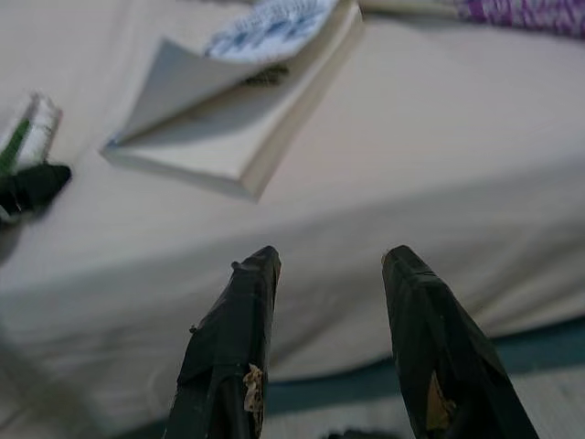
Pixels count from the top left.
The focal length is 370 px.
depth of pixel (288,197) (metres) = 0.219
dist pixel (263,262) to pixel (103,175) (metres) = 0.228
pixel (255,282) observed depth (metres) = 0.082
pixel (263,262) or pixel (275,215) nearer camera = pixel (263,262)
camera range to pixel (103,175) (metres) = 0.273
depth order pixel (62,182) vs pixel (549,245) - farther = pixel (62,182)
